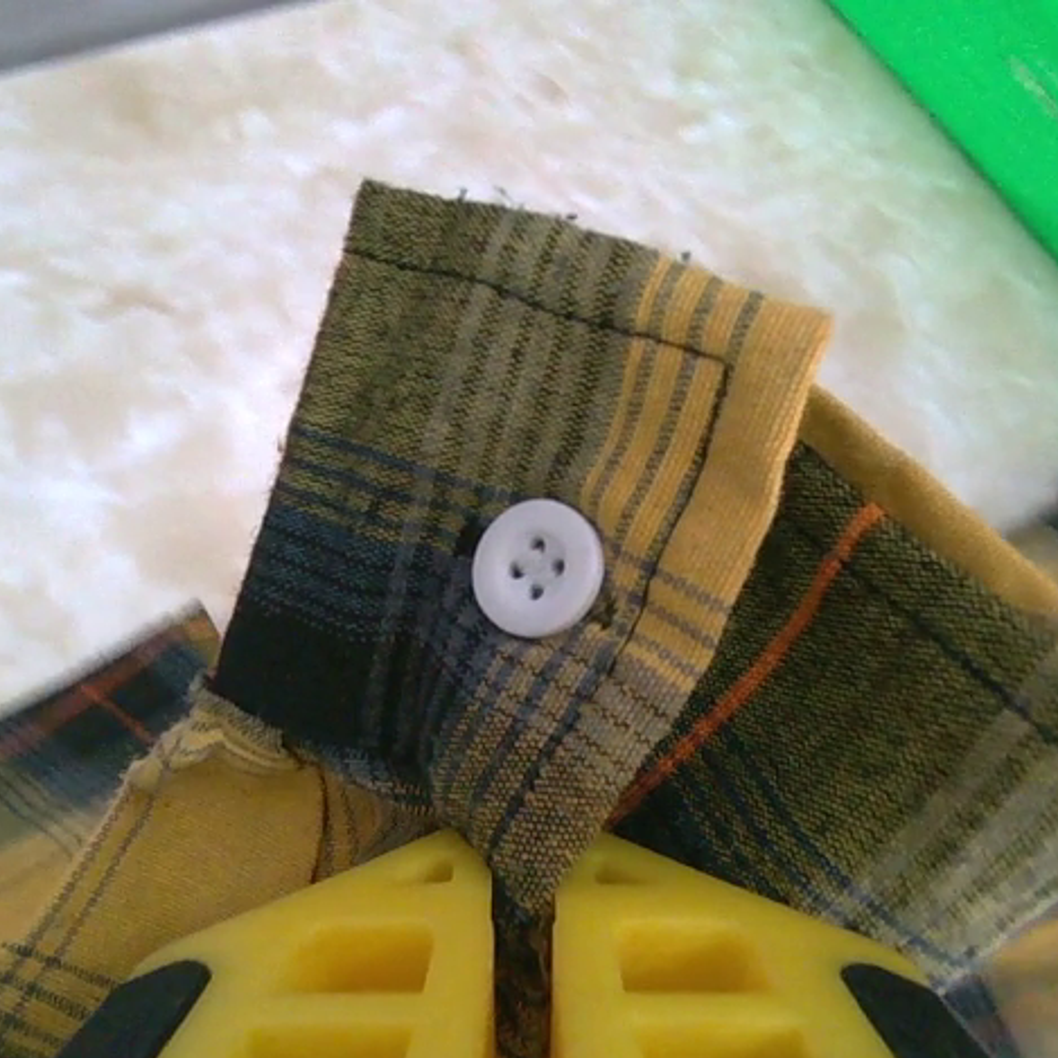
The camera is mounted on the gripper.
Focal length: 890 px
what depth is the plaid shirt at (x=806, y=607) at
[A] 0.171 meters [B] 0.080 meters [C] 0.037 meters
Answer: B
gripper aperture needed for the white button?
Answer: 0.011 meters
